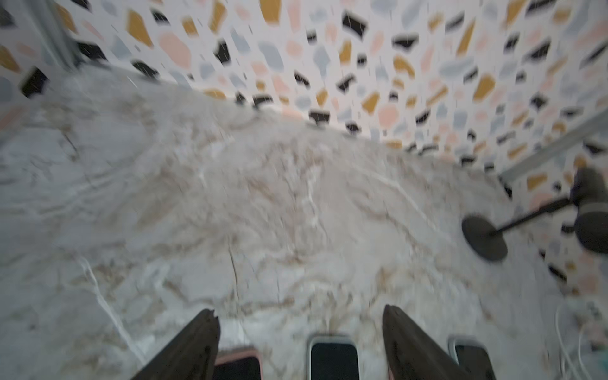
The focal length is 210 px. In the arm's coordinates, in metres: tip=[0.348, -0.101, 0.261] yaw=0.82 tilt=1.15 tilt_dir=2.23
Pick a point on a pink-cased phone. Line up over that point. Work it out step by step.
Pink-cased phone: at (236, 365)
Going straight down, the gripper lands at: (240, 352)
Error right in the image: about -0.002 m
Error up in the image: about -0.013 m
Image right, in the arm's axes = (cos(yaw), sin(yaw)) = (cos(0.82), sin(0.82)) = (0.682, 0.731)
Image up, in the arm's axes = (-sin(yaw), cos(yaw)) = (-0.731, 0.682)
Move = error right * image right + error up * image up = -0.002 * (0.682, 0.731) + (-0.013) * (-0.731, 0.682) = (0.008, -0.010) m
Goal = tip + move = (0.348, -0.101) + (0.008, -0.010) = (0.356, -0.111) m
Length of the move = sqrt(0.008^2 + (-0.010)^2) = 0.013 m
Lined up before moving (within 0.02 m)? 0.013 < 0.02, so yes
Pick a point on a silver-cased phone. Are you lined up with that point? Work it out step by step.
Silver-cased phone: at (333, 358)
Going straight down, the gripper lands at: (240, 352)
Error right in the image: about 0.127 m
Error up in the image: about -0.006 m
Image right, in the arm's axes = (cos(yaw), sin(yaw)) = (cos(0.82), sin(0.82)) = (0.682, 0.731)
Image up, in the arm's axes = (-sin(yaw), cos(yaw)) = (-0.731, 0.682)
Move = error right * image right + error up * image up = 0.127 * (0.682, 0.731) + (-0.006) * (-0.731, 0.682) = (0.091, 0.089) m
Goal = tip + move = (0.348, -0.101) + (0.091, 0.089) = (0.439, -0.012) m
Length of the move = sqrt(0.091^2 + 0.089^2) = 0.127 m
Lined up (within 0.02 m)? 0.127 >= 0.02, so no
